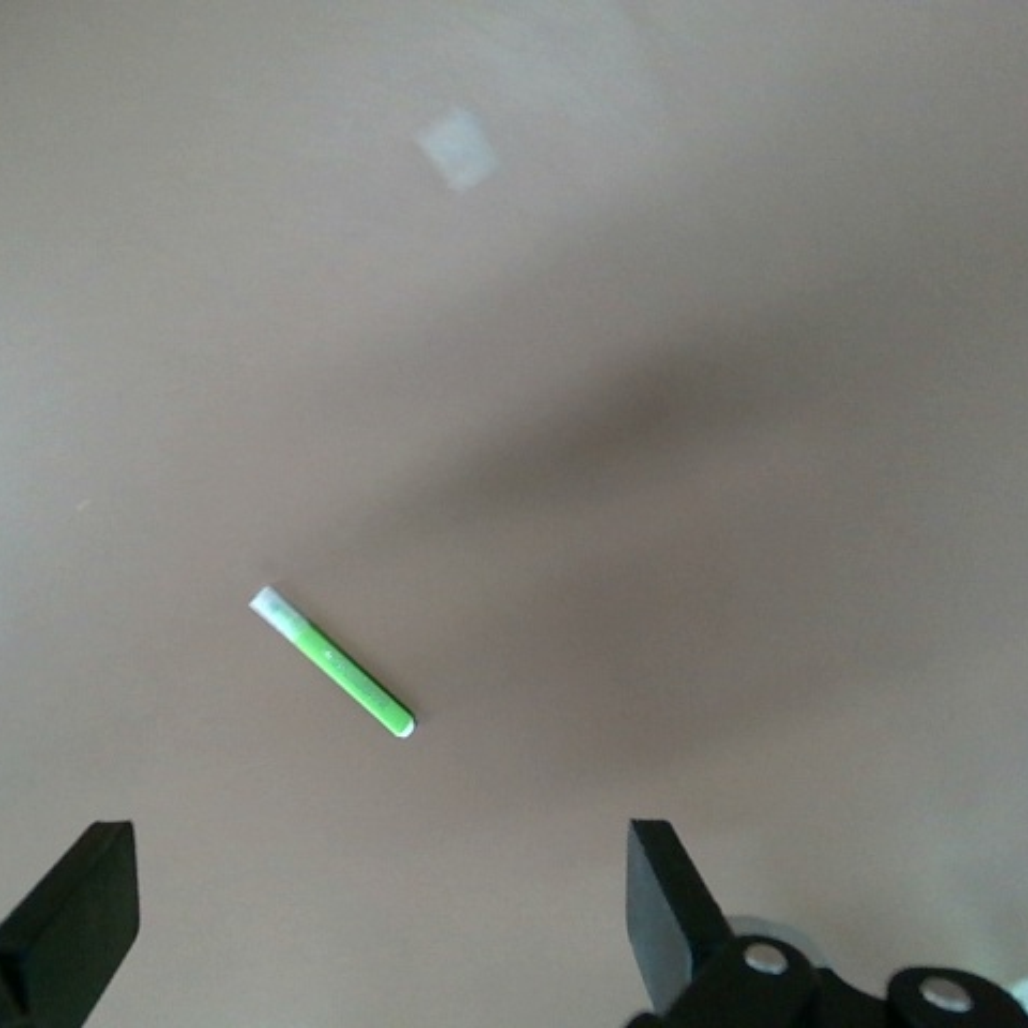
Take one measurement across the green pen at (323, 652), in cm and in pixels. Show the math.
Actual size ≈ 13.0 cm
Endpoints: (257, 593), (410, 731)
Size in the image = √((410 - 257)² + (731 - 593)²) = 206 px
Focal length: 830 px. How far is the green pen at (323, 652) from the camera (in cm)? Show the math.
Depth = focal length × actual size / size in the image = 830 × 13.0 / 206 = 52.4 cm
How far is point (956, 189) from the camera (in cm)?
36.4
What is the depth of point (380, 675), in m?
0.520
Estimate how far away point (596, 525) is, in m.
0.456
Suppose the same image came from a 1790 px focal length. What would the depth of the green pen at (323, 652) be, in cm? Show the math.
Depth = focal length × actual size / size in the image = 1790 × 13.0 / 206 = 113.0 cm
